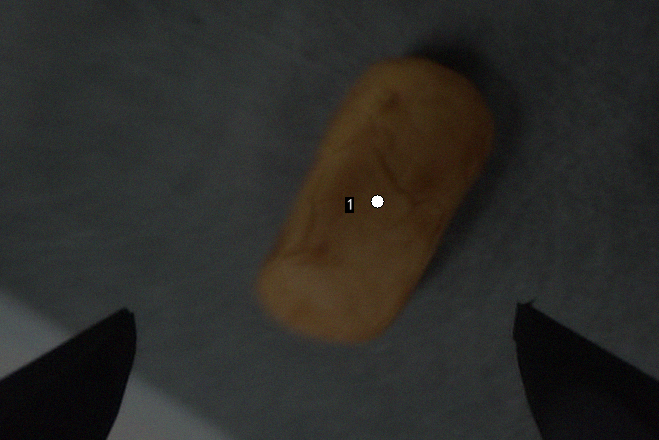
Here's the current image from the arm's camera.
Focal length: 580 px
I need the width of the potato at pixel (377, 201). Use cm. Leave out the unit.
4.3

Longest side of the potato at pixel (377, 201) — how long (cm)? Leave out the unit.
9.3

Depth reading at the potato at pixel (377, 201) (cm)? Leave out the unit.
16.1

